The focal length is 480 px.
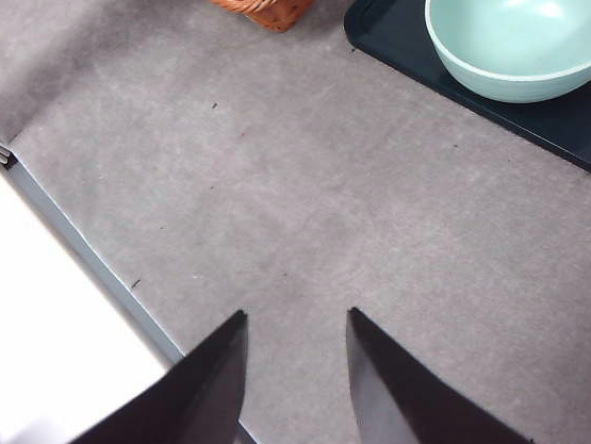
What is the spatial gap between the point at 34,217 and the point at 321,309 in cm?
26.8

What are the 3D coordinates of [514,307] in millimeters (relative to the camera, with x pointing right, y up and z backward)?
(125, -48, -276)

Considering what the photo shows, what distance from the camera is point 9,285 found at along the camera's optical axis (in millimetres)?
391

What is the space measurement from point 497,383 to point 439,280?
0.209 feet

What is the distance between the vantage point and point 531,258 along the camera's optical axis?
0.927 feet

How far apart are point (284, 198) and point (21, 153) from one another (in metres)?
0.272

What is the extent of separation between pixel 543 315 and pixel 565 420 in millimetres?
54

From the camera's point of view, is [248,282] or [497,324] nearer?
[497,324]

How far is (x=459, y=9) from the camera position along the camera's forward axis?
1.066 ft

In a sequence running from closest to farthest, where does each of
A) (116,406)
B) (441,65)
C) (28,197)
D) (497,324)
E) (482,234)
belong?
1. (497,324)
2. (482,234)
3. (116,406)
4. (441,65)
5. (28,197)

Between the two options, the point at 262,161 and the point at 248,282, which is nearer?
the point at 248,282

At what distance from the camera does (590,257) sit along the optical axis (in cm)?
27.4

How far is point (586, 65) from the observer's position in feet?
0.843

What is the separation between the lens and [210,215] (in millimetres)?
360

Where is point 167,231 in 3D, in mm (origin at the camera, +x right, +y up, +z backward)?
(-98, -7, -367)

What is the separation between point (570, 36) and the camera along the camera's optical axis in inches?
12.61

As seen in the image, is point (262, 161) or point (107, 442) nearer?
point (107, 442)

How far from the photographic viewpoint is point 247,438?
0.294 meters

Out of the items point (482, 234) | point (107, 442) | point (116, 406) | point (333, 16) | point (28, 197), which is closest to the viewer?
point (107, 442)

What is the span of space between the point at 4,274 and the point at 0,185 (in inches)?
3.62

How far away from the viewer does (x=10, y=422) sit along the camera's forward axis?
1.125ft

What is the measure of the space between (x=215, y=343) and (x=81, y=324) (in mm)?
295

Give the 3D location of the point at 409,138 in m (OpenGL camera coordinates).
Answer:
(0.080, 0.058, -0.335)
